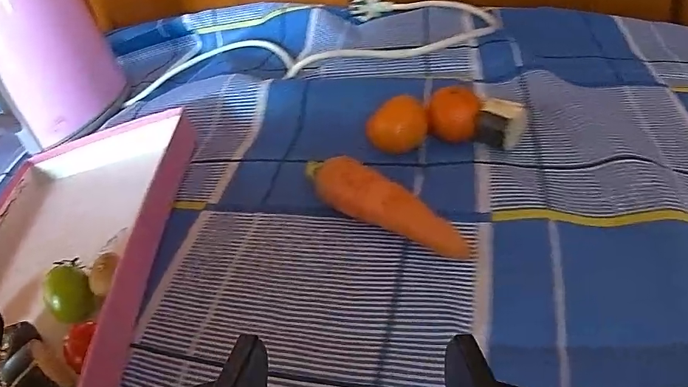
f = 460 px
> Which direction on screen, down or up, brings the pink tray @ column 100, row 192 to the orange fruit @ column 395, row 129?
up
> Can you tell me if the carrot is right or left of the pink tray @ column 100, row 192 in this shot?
right
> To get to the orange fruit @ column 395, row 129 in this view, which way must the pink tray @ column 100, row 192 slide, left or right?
right
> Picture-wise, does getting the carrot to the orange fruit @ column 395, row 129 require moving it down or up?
up
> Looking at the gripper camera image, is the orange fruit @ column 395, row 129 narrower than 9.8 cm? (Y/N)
Y
